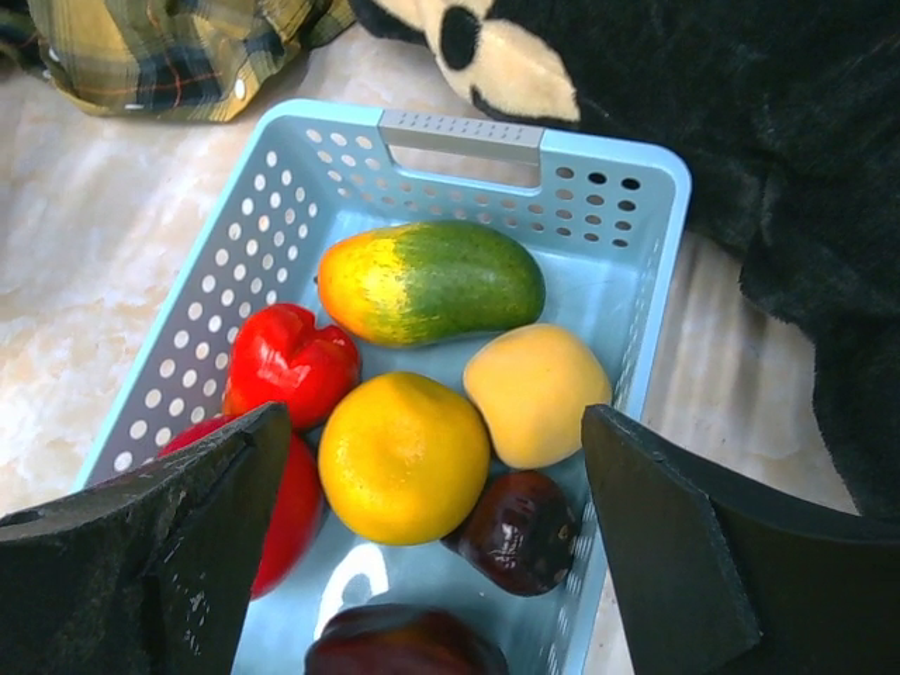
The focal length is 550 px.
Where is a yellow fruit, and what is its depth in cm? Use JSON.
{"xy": [404, 449], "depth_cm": 22.8}
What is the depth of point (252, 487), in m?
0.123
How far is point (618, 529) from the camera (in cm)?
12.2
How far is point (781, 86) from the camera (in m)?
0.182
